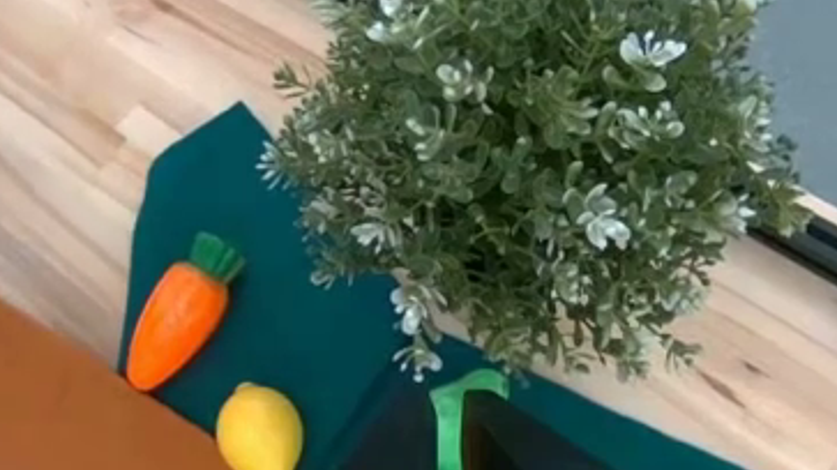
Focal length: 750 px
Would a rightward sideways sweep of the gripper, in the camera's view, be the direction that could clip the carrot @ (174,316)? no
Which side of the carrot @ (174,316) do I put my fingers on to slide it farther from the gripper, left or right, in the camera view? right
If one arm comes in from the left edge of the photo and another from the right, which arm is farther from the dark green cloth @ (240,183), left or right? right
